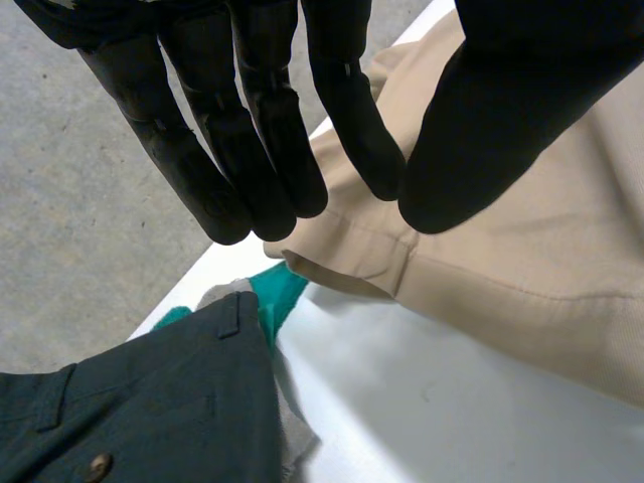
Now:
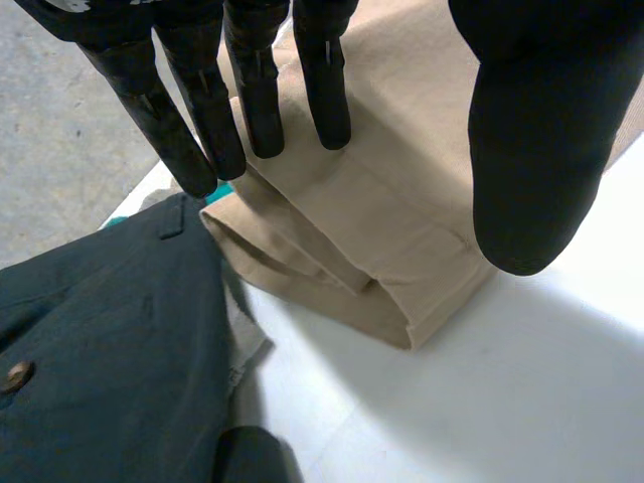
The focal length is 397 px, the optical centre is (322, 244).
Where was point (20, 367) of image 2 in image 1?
[101, 459]
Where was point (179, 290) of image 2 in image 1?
[237, 389]
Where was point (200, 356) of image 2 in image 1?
[257, 456]
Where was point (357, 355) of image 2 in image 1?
[398, 458]
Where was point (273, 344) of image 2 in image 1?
[320, 441]
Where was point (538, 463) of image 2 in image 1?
out of view
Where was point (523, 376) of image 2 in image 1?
out of view
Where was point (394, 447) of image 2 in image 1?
out of view
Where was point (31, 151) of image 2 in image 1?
[103, 242]
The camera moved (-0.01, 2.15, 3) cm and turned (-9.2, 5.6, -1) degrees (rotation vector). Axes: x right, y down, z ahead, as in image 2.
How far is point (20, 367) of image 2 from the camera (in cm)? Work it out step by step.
Same point in image 1: (101, 459)
Lens distortion: small
Without the rotation = (101, 459) rotated by (9.2, -5.6, 1) degrees = (62, 388)
Shift in x = 62 - 20 = 42 px
Pixels from centre = 62 - 322 = -260 px
Depth = (focal length * move right - pixels from centre * move ahead) / shift = (397 * (-0.01) - (-260) * 3) / 42 = (-3.97 - (-780)) / 42 = 776.03 / 42 = 18.5 cm
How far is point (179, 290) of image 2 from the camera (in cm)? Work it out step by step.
Same point in image 1: (237, 389)
Lens distortion: small
Without the rotation = (237, 389) rotated by (9.2, -5.6, 1) degrees = (198, 321)
Shift in y = 321 - 290 = 31 px
Pixels from centre = 321 - 244 = 77 px
Depth = (focal length * move down - pixels from centre * move ahead) / shift = (397 * 2.15 - 77 * 3) / 31 = (853.55 - 231) / 31 = 622.55 / 31 = 20.1 cm
